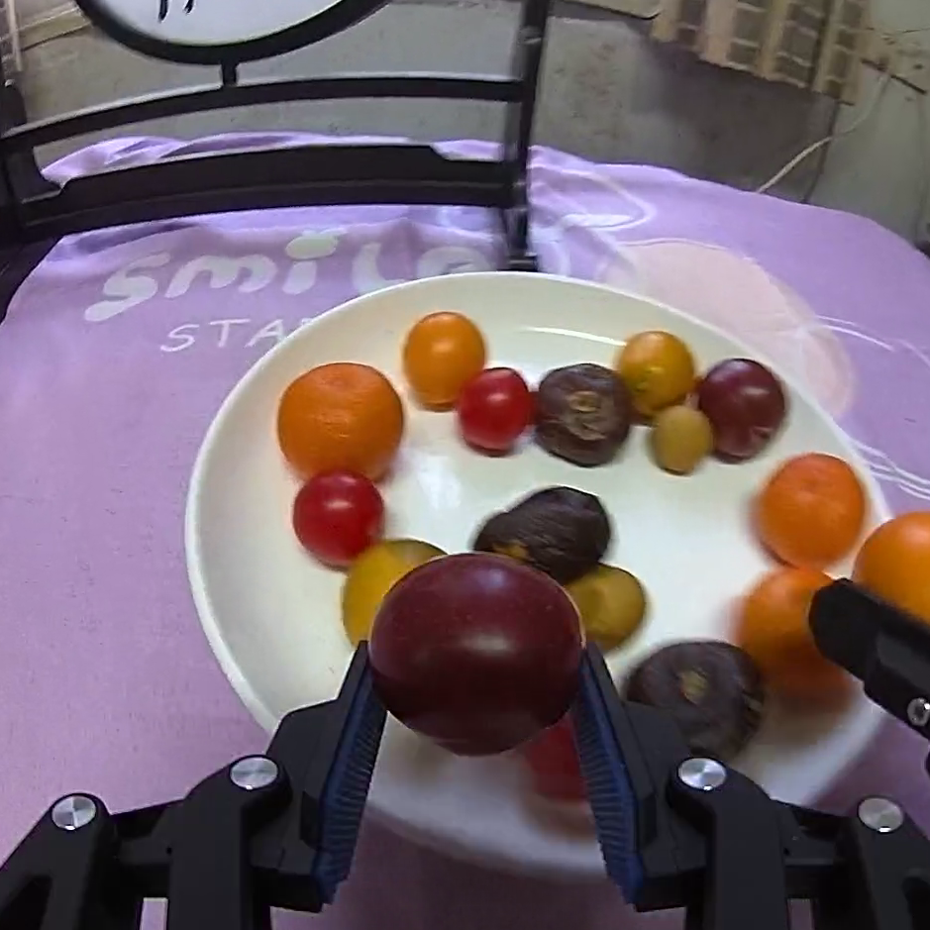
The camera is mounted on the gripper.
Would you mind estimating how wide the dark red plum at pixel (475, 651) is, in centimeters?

The width across the dark red plum at pixel (475, 651) works out to 3.5 centimeters.

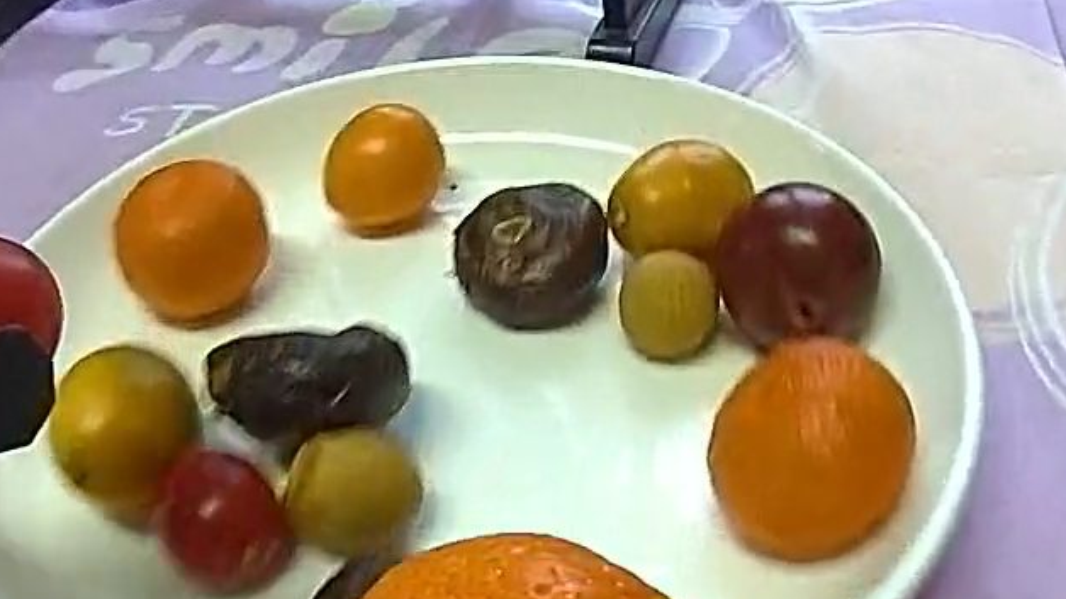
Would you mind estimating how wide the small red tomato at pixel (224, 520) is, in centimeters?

The width across the small red tomato at pixel (224, 520) works out to 3.2 centimeters.

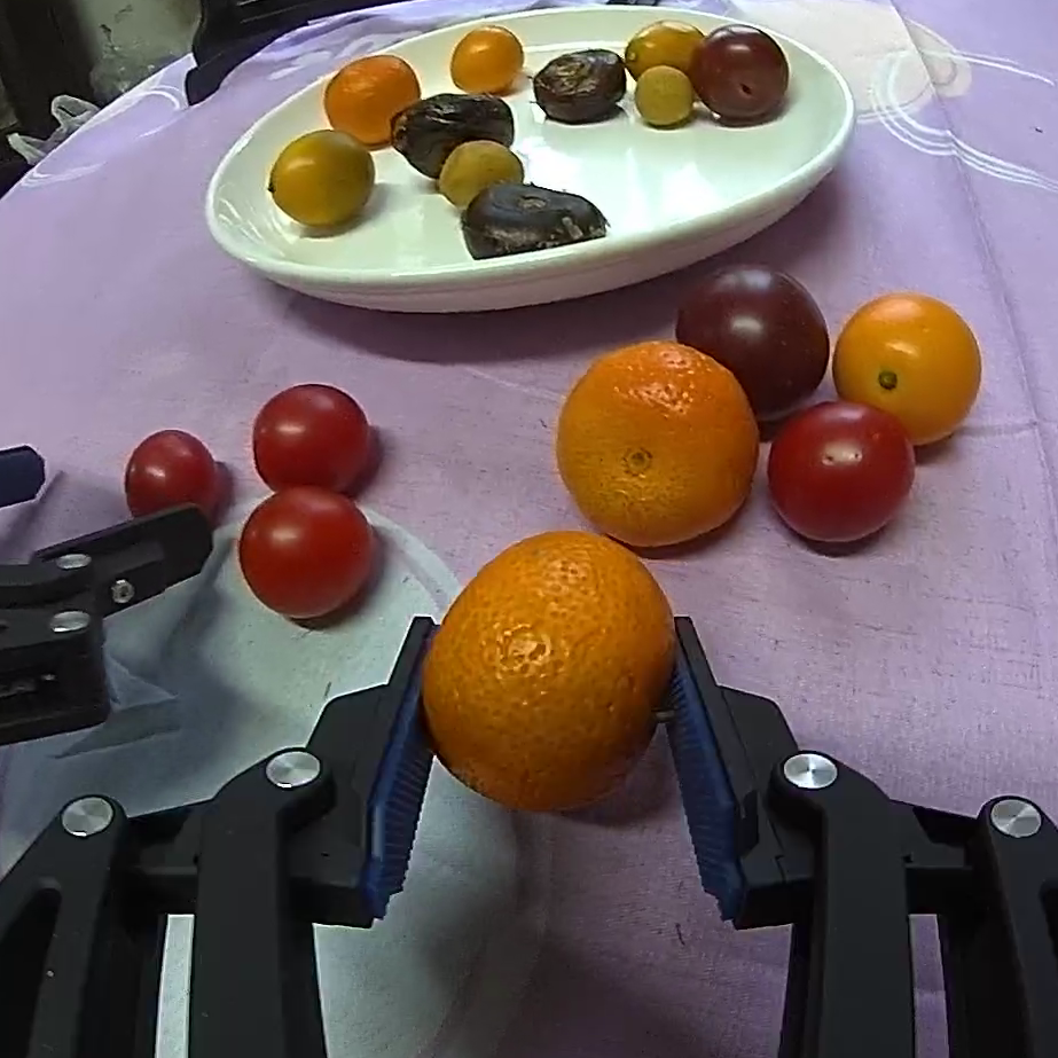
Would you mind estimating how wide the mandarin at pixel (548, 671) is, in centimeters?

The width across the mandarin at pixel (548, 671) works out to 3.5 centimeters.

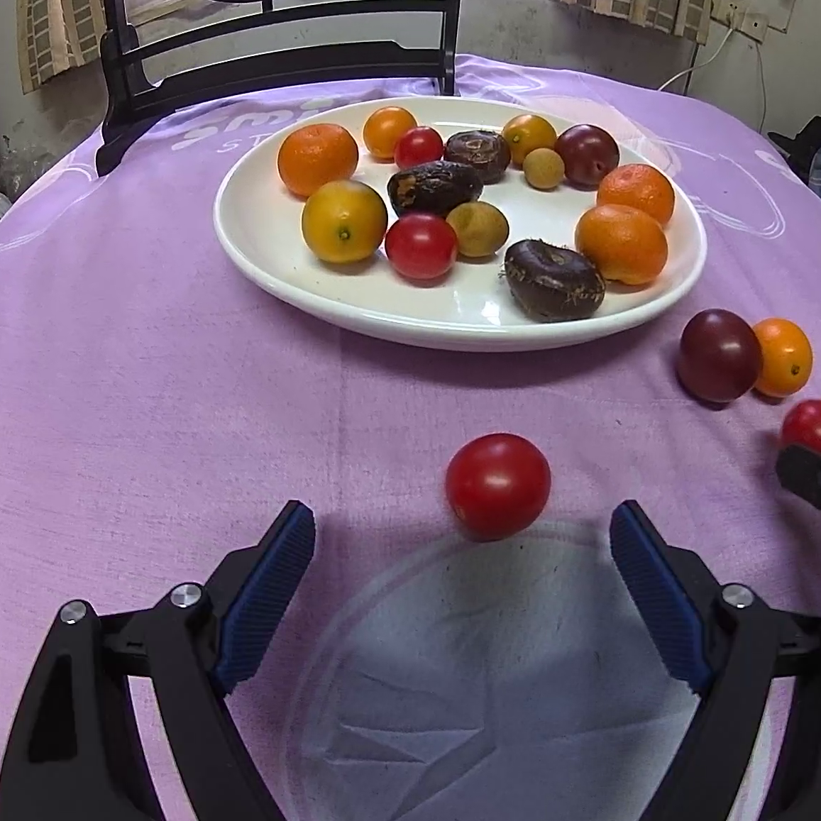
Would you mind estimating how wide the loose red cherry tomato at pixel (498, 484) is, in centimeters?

The width across the loose red cherry tomato at pixel (498, 484) works out to 3.0 centimeters.

